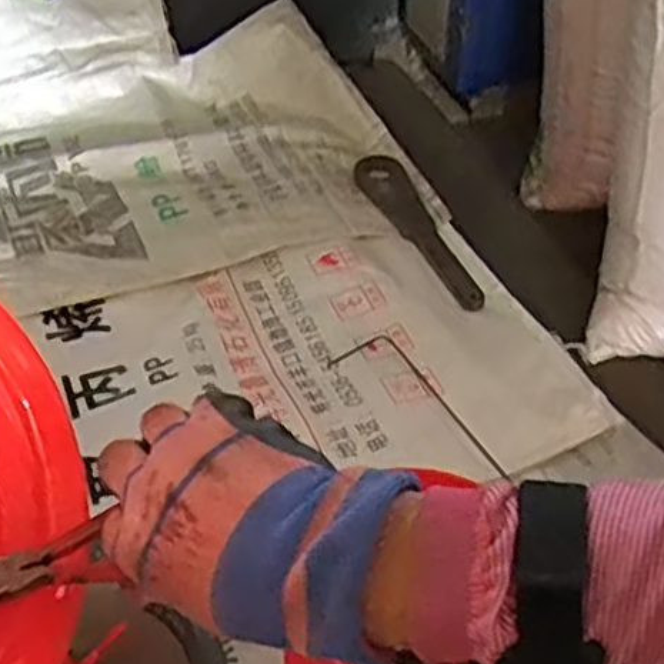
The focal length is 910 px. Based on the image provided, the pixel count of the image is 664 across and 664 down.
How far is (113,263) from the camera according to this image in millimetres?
1182

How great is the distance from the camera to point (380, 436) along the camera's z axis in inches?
38.18

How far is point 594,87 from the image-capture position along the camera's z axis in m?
1.223

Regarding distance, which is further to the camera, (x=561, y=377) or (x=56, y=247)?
(x=56, y=247)

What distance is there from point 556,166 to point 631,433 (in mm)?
484

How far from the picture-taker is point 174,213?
1257 mm

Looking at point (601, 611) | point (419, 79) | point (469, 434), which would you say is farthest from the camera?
point (419, 79)

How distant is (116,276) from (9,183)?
10.54 inches

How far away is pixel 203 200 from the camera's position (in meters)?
1.276

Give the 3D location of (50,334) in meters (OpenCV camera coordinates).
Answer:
(-0.337, 0.005, 1.097)

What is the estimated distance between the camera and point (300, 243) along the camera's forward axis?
1.215 meters

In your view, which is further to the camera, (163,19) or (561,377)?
(163,19)

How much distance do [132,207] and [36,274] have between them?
178 mm

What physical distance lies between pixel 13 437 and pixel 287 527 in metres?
0.162

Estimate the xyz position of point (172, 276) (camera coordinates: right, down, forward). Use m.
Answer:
(-0.203, -0.069, 1.166)

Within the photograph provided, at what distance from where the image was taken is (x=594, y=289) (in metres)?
1.108

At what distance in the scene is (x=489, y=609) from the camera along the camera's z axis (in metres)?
0.288

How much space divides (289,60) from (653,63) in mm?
668

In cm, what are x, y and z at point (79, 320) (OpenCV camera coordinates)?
(-30.8, -1.3, 111.8)

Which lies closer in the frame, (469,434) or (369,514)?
(369,514)

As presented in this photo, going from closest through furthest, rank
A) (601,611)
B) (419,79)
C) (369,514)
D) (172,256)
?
(601,611) → (369,514) → (172,256) → (419,79)

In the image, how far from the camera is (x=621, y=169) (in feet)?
3.535

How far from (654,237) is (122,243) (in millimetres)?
663
